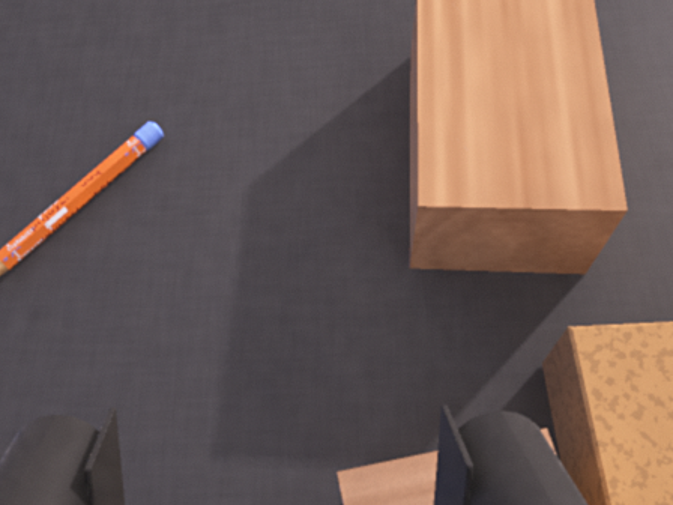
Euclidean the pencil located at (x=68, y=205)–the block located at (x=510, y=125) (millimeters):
144
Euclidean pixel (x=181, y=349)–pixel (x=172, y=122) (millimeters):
89
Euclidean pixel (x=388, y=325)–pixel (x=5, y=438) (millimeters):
120
